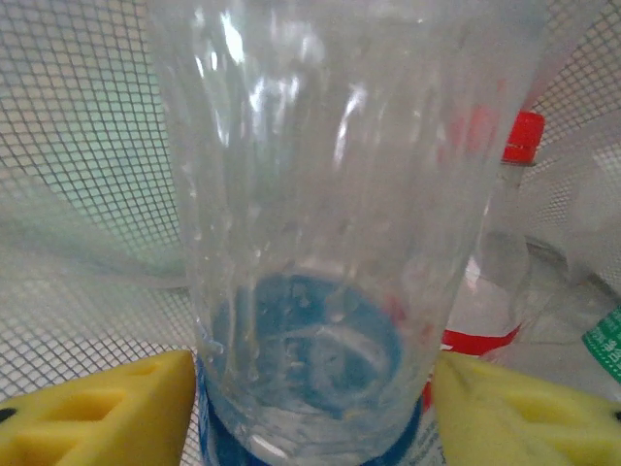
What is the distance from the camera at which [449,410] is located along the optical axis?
83 mm

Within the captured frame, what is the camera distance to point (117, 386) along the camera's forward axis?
72mm

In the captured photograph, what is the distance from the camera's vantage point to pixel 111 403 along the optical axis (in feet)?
0.234

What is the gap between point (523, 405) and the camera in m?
0.071

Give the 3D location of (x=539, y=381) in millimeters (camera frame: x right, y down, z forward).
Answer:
(46, 29, 75)

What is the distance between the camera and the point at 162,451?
76 mm

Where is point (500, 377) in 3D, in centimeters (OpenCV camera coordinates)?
(3.9, 2.9, 7.6)

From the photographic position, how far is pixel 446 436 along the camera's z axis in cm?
8.6

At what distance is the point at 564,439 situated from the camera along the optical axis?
0.058 meters

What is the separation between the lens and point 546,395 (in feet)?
0.232

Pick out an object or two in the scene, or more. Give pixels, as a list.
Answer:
- red-capped bottle (522, 146)
- clear bottle (320, 194)
